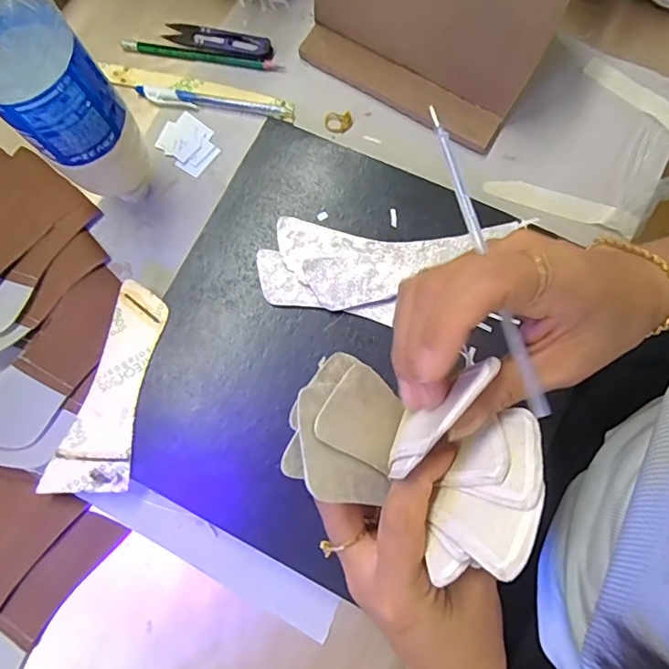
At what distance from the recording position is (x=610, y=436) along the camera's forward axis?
37.1 cm

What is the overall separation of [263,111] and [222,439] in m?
0.276

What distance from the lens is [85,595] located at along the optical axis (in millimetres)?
378

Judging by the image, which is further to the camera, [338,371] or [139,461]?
[139,461]

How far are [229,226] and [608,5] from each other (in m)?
0.392

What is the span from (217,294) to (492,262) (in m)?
0.265

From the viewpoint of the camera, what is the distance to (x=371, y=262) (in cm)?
39.0

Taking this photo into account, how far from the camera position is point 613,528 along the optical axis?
0.323m

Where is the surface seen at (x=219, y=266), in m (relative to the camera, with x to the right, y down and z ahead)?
(-0.089, -0.053, 0.401)

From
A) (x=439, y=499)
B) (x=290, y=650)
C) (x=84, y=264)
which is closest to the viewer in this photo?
(x=439, y=499)

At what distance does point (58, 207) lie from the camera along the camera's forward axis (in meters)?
0.428

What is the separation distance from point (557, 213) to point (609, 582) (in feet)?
0.955

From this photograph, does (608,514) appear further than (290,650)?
No

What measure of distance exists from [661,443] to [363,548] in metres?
0.155

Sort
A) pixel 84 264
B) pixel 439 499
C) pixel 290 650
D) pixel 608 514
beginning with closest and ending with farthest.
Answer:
pixel 439 499, pixel 608 514, pixel 290 650, pixel 84 264

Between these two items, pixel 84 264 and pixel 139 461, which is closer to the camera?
pixel 139 461

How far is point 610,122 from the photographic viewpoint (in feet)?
1.446

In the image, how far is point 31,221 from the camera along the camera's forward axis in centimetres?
42.5

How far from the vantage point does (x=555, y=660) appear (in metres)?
0.369

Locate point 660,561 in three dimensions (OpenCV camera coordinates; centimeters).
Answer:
(13.8, 9.6, 22.0)

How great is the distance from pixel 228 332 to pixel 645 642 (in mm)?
303

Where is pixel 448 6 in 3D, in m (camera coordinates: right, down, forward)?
(0.087, -0.249, 0.393)

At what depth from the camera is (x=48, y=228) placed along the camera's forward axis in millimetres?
425
